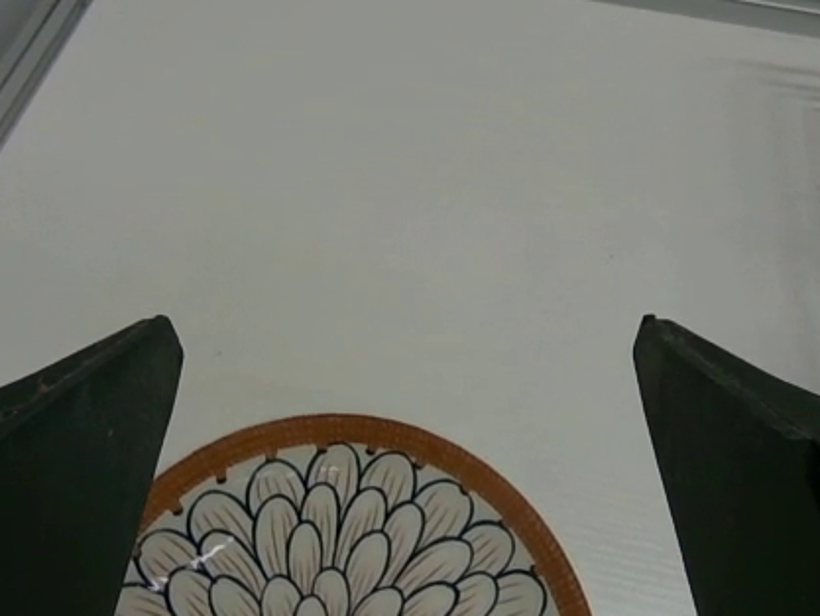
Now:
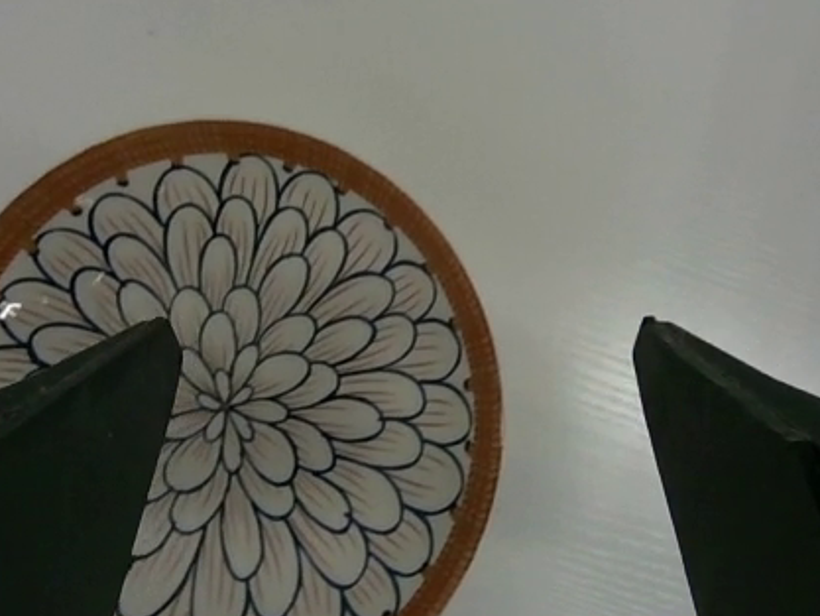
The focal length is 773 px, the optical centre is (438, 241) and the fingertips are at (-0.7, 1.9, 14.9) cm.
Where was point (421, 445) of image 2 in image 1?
out of view
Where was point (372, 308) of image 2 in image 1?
[453, 571]
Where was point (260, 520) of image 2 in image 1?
out of view
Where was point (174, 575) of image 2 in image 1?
out of view
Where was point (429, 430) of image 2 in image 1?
out of view
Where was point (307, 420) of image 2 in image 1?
out of view
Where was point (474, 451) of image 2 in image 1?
out of view
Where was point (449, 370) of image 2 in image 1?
out of view
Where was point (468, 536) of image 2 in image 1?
out of view
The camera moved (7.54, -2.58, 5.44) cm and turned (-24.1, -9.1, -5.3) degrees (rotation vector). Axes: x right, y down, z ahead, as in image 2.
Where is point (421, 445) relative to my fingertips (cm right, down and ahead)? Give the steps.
Same point in image 1: out of view, so can't triangulate
Depth by eye ≈ 26.9 cm
Right of the camera = (x - centre x) · depth / focal length = (421 - 438) · 26.9 / 773 = -0.6 cm
Down from the camera = (y - centre y) · depth / focal length = (445 - 241) · 26.9 / 773 = 7.1 cm
From the fingertips = (right, down, depth) - fingertips = (-0.6, 7.1, 26.9) - (-0.7, 1.9, 14.9) = (0.1, 5.2, 12.0) cm
Between the fingers? no
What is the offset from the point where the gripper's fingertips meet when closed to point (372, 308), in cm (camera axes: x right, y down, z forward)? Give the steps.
Same point in image 1: (453, 571)
Lens distortion: small
With the camera's turn undone = (453, 571) rotated by (24.1, 9.1, 5.3) degrees = (558, 235)
Disparity in x = 558 - 372 = 186 px
Pixels from centre = 558 - 438 = 120 px
Depth = (focal length · move right - pixels from centre · move ahead) / disparity = (773 · 7.54 - 120 · 5.44) / 186 = (5828.42 - 652.8) / 186 = 5175.62 / 186 = 27.8 cm
Right of the camera = (x - centre x) · depth / focal length = (372 - 438) · 27.8 / 773 = -2.4 cm
Down from the camera = (y - centre y) · depth / focal length = (308 - 241) · 27.8 / 773 = 2.4 cm
From the fingertips = (right, down, depth) - fingertips = (-2.4, 2.4, 27.8) - (-0.7, 1.9, 14.9) = (-1.7, 0.5, 12.9) cm
Between the fingers? no
